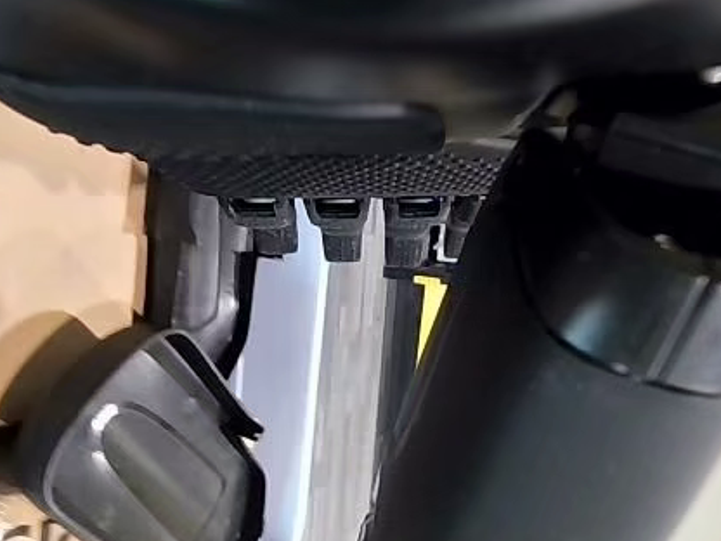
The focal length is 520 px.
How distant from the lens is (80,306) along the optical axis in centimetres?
36.6

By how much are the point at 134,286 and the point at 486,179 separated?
36.2 centimetres

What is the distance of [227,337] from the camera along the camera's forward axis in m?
0.478

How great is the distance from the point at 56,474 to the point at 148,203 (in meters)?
0.192

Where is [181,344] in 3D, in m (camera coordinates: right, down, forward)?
(-0.121, 0.051, 0.361)

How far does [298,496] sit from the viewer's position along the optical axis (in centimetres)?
49.4

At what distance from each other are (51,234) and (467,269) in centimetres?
36.4

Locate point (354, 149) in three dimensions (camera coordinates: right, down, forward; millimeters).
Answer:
(-1, -14, 64)

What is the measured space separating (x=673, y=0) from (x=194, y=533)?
457 mm

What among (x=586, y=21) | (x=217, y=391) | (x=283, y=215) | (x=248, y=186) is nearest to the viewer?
(x=586, y=21)

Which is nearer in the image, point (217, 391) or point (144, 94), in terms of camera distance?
point (144, 94)

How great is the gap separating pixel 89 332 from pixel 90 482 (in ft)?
0.328

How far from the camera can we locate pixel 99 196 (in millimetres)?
376

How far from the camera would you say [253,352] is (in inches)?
20.81

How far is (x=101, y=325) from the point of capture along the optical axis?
0.375m

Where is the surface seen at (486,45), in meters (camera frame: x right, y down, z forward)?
(0.011, -0.020, 0.048)

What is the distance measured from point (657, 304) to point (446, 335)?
0.022 m

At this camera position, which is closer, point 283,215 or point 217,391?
point 283,215

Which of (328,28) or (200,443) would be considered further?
(200,443)

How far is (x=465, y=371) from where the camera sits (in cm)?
5.6

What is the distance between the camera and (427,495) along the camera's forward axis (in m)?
0.060

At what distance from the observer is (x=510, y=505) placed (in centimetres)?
5.5

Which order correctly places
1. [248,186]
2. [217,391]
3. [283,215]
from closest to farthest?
[248,186], [283,215], [217,391]
